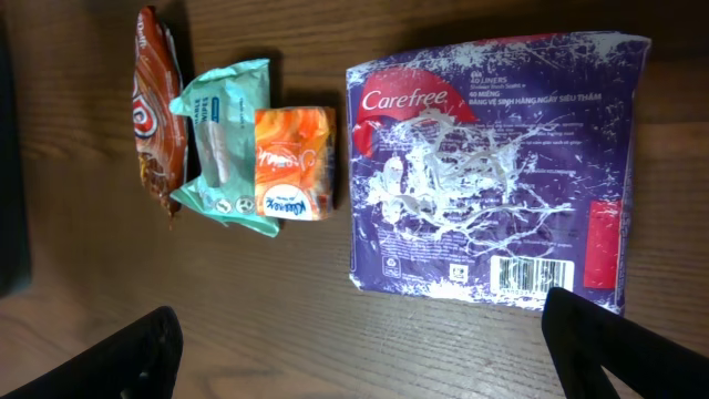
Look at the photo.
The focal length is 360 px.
Would pulling the purple package seen at 491,120 to the left bring it closer to the centre of the photo?
Yes
Using a heat-style depth colormap where near is light and far is dark, would the teal packet seen at 223,98 or the purple package seen at 491,120 be the darker patch? Answer the purple package seen at 491,120 or the teal packet seen at 223,98.
The teal packet
Does the teal packet seen at 223,98 come after or before the image centre in a left-to-right scan?
Before
Sweeping the gripper from the image's left edge toward its right edge, which object does it meet first, the teal packet seen at 223,98 or the purple package seen at 491,120?
The teal packet
A time-of-flight sensor at the camera times light round trips. Which gives the shorter round trip: the purple package seen at 491,120 or the teal packet seen at 223,98?
The purple package
